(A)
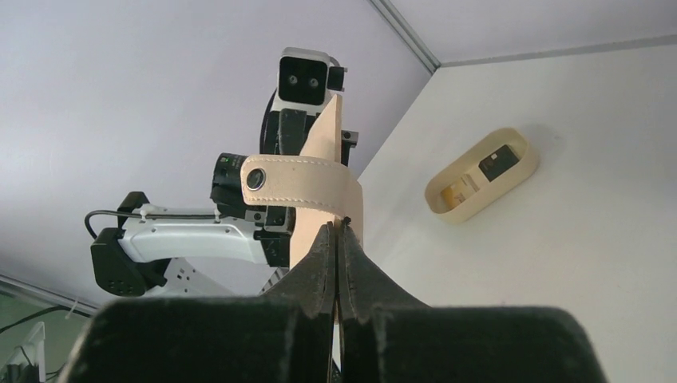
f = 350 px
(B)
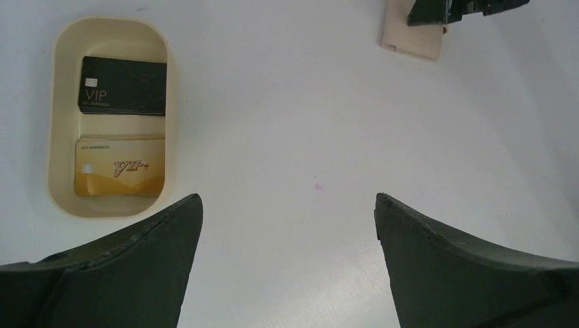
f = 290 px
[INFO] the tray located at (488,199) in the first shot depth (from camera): 556 mm
